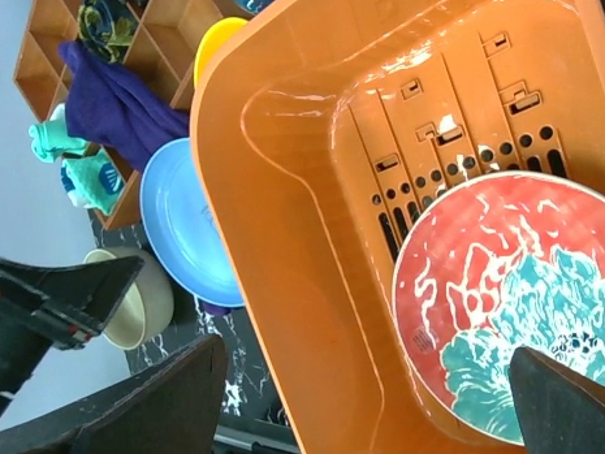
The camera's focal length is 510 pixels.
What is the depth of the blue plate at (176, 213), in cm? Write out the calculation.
Physical span ≈ 18.2 cm
Opposite edges: (156, 152), (207, 301)
Apparent span = √((207 - 156)² + (301 - 152)²) = 157 px
Distance from the camera = focal length · physical span / apparent span = 510 · 18.2 / 157 = 59.1 cm
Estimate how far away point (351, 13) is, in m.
0.33
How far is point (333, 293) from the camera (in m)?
0.45
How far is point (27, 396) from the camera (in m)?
0.77
